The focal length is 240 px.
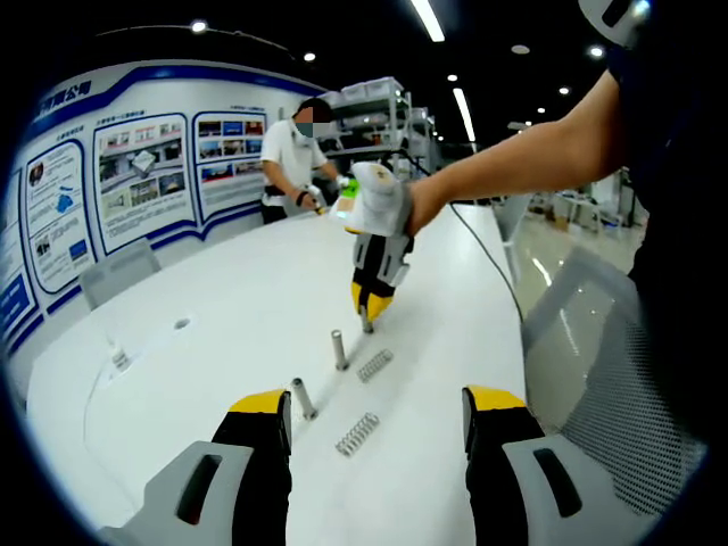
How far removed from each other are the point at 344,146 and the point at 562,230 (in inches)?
188.30

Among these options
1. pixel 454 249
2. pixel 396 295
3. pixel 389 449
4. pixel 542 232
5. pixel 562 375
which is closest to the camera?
pixel 389 449

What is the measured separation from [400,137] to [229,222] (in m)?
2.045

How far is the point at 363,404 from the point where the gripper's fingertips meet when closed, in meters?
0.153

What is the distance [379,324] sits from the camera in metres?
0.383

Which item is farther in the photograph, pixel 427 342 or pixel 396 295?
pixel 396 295

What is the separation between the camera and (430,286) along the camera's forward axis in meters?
0.494

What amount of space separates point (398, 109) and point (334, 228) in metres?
2.158

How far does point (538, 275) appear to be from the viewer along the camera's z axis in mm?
2239

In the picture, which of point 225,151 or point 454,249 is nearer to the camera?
point 454,249

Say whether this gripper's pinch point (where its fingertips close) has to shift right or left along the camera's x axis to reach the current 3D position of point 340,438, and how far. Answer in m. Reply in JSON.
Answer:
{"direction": "left", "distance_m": 0.035}

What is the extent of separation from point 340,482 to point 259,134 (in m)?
2.926

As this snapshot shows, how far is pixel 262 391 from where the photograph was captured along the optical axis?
0.257 m

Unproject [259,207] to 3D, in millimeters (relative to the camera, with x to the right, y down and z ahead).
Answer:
(-1261, -814, 2438)

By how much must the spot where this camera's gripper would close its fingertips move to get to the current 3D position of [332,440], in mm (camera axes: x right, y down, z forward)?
(-42, 104, 86)

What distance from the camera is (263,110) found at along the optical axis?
2.035 meters

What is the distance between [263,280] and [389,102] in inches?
93.25

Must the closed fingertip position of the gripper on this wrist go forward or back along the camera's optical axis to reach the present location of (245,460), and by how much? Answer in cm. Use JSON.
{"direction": "back", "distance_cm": 6.6}

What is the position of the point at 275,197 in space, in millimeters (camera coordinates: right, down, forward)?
(-643, -552, 1466)

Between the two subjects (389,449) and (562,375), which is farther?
(562,375)

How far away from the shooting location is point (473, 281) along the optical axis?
0.500m

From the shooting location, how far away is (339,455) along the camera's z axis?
0.610ft

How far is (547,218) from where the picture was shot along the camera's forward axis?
4391mm

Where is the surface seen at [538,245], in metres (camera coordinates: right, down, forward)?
(2.648, -0.545, 3.136)

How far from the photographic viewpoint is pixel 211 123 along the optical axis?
1.546 m

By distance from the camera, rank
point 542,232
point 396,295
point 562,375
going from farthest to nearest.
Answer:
point 542,232, point 396,295, point 562,375

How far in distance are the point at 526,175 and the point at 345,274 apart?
43.7 centimetres
